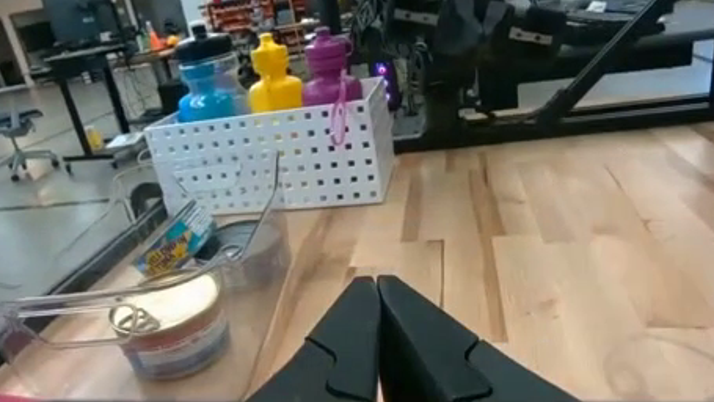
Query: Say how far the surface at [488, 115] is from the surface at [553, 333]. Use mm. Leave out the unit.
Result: 485
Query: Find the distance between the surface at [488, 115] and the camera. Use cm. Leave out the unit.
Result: 77.6
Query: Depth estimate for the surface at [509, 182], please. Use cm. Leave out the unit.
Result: 59.8
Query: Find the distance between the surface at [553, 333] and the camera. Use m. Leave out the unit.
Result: 0.348
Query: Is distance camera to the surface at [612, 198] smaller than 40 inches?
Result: yep
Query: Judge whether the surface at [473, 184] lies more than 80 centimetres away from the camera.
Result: nope
